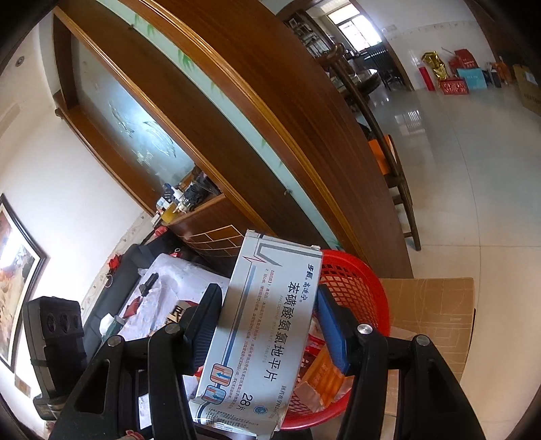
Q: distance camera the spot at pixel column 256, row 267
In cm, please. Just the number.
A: 11.5
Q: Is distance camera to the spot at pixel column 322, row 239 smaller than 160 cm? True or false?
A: True.
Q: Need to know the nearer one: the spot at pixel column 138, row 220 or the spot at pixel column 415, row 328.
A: spot at pixel column 415, row 328
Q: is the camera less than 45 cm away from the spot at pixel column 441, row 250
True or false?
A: False.
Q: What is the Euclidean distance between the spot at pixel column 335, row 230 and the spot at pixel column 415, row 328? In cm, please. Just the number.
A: 26.1
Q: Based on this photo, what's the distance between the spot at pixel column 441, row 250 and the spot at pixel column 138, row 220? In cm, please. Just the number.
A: 246.0
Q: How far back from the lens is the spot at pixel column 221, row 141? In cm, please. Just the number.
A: 50.4
